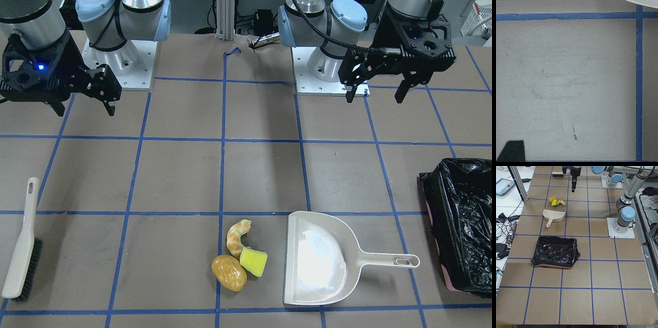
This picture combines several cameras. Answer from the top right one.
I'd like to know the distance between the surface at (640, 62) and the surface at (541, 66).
~15.4 cm
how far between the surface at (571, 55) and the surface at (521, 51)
~8.0 cm
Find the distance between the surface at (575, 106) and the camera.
~52.7 cm
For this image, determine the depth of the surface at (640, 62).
~50.3 cm
